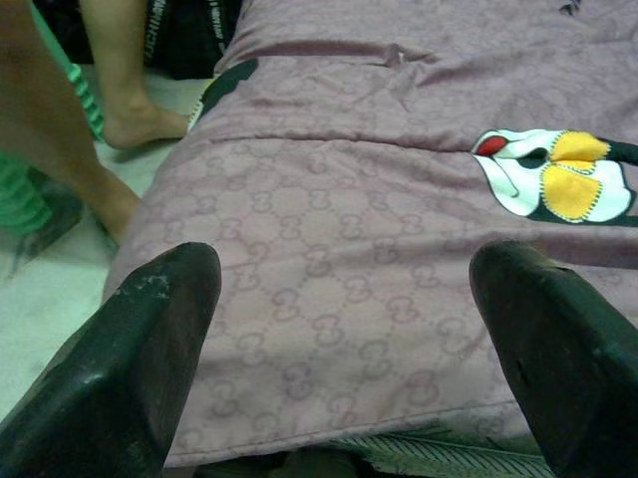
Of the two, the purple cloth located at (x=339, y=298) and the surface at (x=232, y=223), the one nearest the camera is the purple cloth located at (x=339, y=298).
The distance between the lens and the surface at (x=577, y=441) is sixty-three millimetres.
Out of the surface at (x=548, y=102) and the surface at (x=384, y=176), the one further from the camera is the surface at (x=548, y=102).
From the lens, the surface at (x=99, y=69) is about eight hundred one millimetres away.
